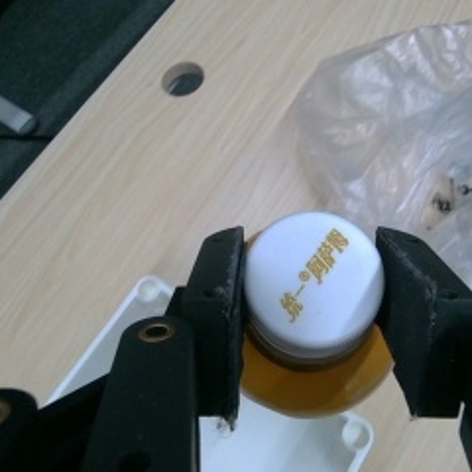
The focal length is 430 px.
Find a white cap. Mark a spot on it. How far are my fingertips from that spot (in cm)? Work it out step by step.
Where the fingertips would meet: pixel (309, 264), depth ~ 11.4 cm
White cap: pixel (311, 270), depth ~ 8.9 cm
Forward = object depth - fingertip depth = 8.9 - 11.4 = -2.5 cm
Right of the fingertips ~ -0.2 cm
Down from the fingertips ~ 0.0 cm
Total distance = sqrt(forward**2 + right**2 + down**2) = sqrt((-2.5)**2 + (-0.2)**2 + 0.0**2) = 2.5 cm
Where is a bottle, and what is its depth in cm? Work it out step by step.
Pixel: (317, 358)
Edges: (317, 213), (317, 415)
Apparent size = 415 - 213 = 202 px
Real size ~ 4.7 cm
Depth = focal length * real size / apparent size = 430 * 4.7 / 202 = 10.0 cm
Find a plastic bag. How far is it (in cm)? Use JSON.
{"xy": [455, 150], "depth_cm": 35.6}
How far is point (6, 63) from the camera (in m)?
1.486
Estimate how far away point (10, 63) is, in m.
1.485
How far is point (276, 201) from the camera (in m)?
0.414
